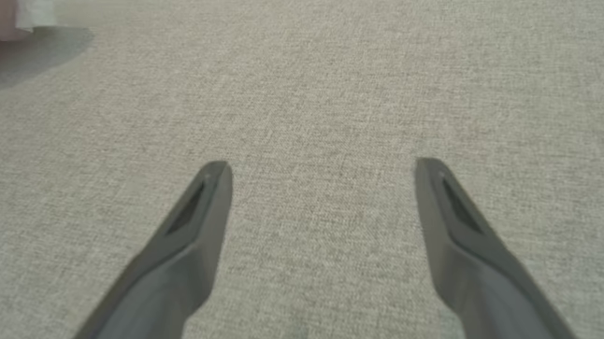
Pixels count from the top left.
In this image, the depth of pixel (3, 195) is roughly 21.9 centimetres.
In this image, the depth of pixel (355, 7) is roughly 27.2 centimetres.
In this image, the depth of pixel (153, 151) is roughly 21.7 centimetres.
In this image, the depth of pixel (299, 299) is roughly 15.1 centimetres.
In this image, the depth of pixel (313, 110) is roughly 21.2 centimetres.
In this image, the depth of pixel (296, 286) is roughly 15.4 centimetres.
